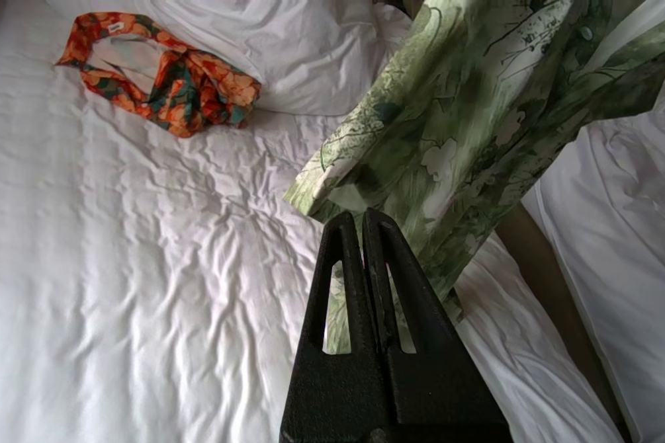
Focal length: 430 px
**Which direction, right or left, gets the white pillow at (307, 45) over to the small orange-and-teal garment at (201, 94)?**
Left.

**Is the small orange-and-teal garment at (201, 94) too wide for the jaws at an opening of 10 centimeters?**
Yes.

